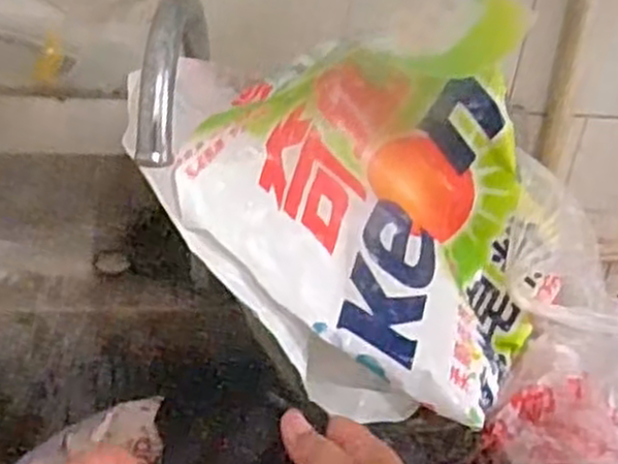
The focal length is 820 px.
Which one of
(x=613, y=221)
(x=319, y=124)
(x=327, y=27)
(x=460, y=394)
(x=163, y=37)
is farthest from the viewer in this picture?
(x=613, y=221)

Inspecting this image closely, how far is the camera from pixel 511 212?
613 mm

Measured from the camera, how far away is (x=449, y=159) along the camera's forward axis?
0.622 meters

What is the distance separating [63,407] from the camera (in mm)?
691

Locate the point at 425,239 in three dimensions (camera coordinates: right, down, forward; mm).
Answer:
(85, 5, 602)

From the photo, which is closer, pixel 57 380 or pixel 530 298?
pixel 530 298

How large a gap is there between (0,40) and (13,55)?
0.047ft

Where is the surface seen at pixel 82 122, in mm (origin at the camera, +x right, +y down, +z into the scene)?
(-186, -90, 672)

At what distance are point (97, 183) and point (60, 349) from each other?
0.140 meters

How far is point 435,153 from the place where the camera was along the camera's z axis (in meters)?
0.621

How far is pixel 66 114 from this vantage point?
26.37 inches

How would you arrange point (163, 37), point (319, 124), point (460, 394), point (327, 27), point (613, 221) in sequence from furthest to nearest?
1. point (613, 221)
2. point (327, 27)
3. point (319, 124)
4. point (460, 394)
5. point (163, 37)

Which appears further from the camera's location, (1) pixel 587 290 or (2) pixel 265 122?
(1) pixel 587 290

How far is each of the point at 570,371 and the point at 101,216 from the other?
39.2 centimetres

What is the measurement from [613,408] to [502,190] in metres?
0.175

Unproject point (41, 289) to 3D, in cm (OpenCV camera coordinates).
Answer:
(-21.5, 4.6, 65.7)

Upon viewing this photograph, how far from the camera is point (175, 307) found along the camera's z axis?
2.132ft

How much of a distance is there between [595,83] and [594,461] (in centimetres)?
32.1

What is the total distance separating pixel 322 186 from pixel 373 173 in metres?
0.050

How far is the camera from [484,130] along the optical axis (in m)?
0.613

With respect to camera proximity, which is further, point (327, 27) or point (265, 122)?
point (327, 27)

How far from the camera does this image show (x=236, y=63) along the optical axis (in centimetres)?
65.9

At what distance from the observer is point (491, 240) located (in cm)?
61.7
